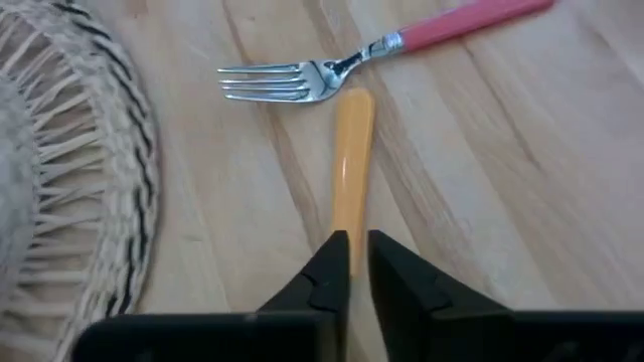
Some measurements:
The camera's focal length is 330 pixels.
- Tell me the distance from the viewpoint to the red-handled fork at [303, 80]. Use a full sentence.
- From where the picture was taken, the red-handled fork at [303, 80] is about 18.1 cm away.
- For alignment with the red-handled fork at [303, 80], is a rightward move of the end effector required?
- no
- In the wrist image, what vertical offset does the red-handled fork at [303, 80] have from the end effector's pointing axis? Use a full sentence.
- The vertical component of the red-handled fork at [303, 80]'s offset from the gripper axis, in the wrist image, is 4.8 cm up.
